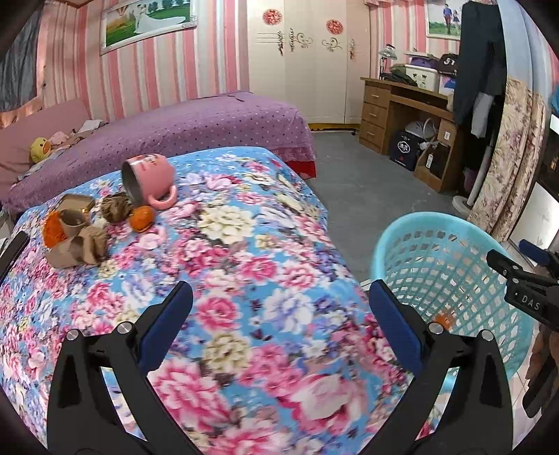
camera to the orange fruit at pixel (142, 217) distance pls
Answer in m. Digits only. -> 0.234
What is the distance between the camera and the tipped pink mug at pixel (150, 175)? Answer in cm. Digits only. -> 26.0
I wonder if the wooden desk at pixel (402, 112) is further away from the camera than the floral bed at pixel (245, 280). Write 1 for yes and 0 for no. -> 1
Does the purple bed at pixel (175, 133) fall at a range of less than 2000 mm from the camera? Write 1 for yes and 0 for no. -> 1
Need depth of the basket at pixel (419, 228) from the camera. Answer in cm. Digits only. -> 25.5
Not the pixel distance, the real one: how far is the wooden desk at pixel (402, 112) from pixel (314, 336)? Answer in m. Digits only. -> 2.136
